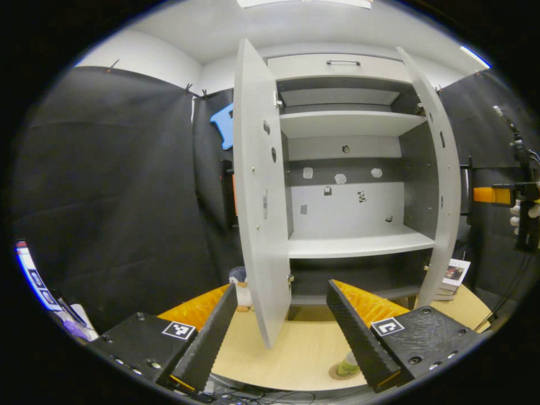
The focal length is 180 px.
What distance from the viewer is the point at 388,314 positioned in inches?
2.89

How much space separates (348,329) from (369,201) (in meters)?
0.675

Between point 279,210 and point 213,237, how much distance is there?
83.9 centimetres

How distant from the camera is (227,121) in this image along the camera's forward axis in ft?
3.194

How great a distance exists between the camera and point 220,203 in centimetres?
105.6

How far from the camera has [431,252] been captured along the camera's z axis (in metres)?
0.346

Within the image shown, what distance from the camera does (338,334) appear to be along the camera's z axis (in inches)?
15.64

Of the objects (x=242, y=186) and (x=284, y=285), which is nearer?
(x=242, y=186)

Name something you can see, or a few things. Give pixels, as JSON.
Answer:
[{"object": "bench", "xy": [294, 352]}]

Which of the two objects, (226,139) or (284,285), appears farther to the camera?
(226,139)

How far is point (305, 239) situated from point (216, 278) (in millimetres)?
820

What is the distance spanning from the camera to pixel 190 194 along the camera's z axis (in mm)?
969

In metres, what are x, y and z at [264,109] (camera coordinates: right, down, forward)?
(-0.015, -0.206, 0.312)

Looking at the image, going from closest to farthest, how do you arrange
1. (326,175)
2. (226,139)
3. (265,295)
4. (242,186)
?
(242,186) < (265,295) < (326,175) < (226,139)

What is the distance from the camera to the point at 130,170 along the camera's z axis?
2.136 feet

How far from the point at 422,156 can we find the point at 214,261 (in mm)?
1275

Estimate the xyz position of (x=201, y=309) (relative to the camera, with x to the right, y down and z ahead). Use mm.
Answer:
(-50, 84, 100)

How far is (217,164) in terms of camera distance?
1036 millimetres
